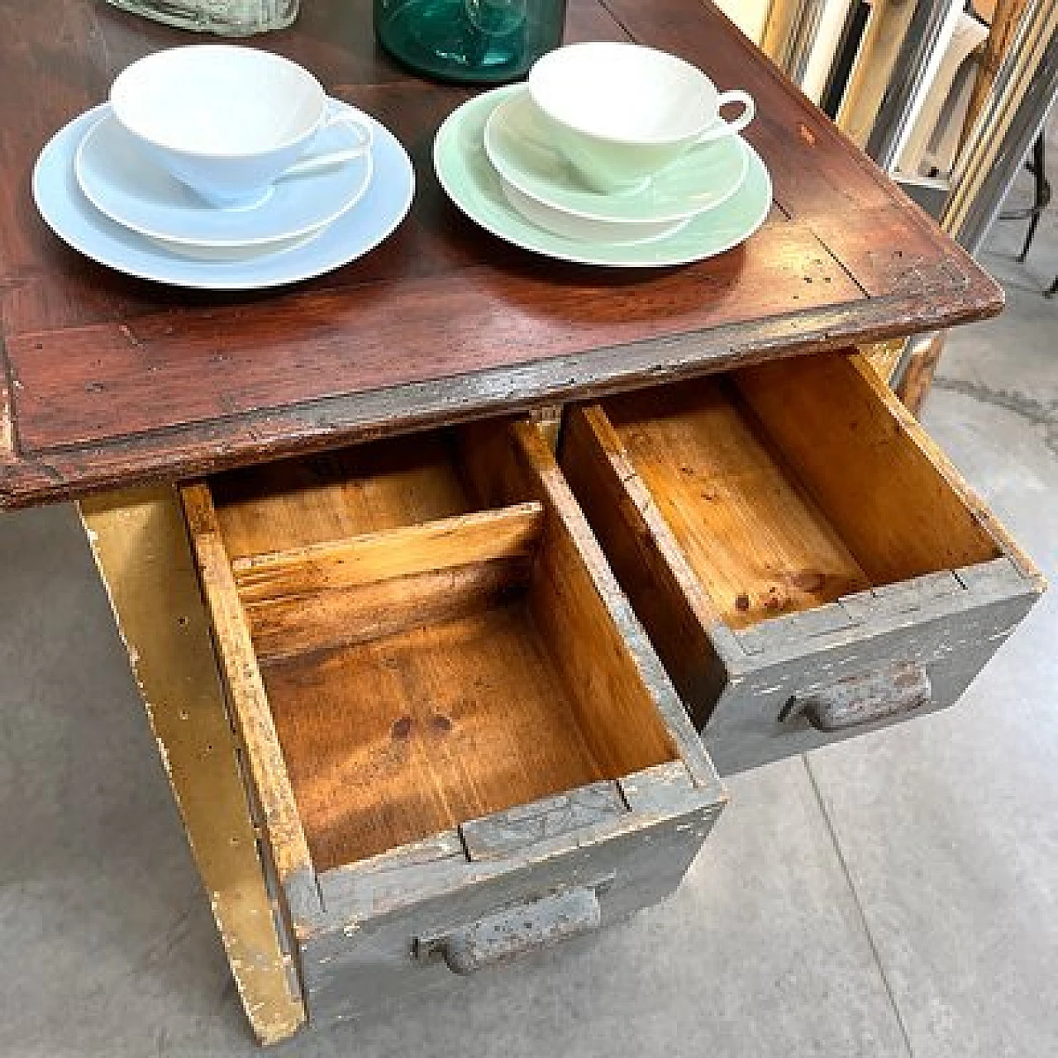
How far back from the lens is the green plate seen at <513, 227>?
About 88.2 cm.
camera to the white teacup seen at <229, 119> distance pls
About 86.4 cm.
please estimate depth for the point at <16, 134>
About 90.7 cm.
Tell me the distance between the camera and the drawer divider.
About 90.3 cm.
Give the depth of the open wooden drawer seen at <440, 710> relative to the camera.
About 94.8 cm.
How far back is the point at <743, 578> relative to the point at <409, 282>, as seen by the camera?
About 13.6 cm.
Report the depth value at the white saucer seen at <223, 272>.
About 82.6 cm.
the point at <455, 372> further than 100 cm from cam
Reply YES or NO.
NO.
